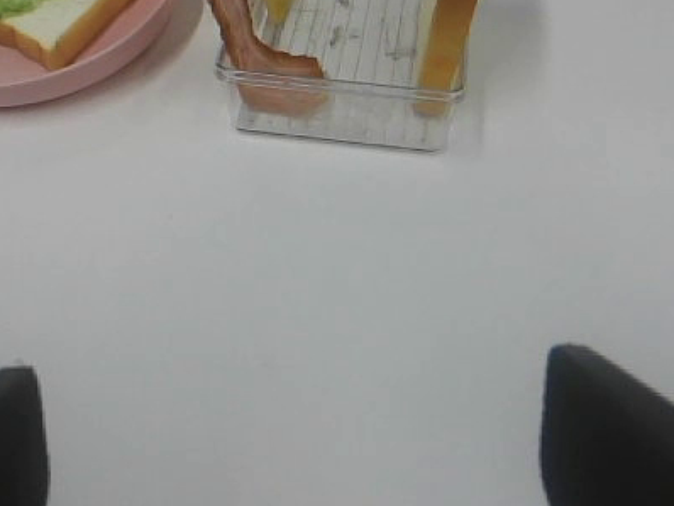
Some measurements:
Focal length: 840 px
Who's closer to the camera, the point at (5, 440) or the point at (461, 139)? Answer: point at (5, 440)
Report the depth value at the point at (77, 188). (in inches) No need to be exact. Answer: 18
the depth at the point at (544, 224), in inches? No need to be exact. Answer: 17
Between the point at (12, 124) and the point at (563, 313), which is nearer the lens? Answer: point at (563, 313)
How much is the distance from the point at (77, 188) to the point at (668, 161), in inches? No need to be exact. Answer: 13
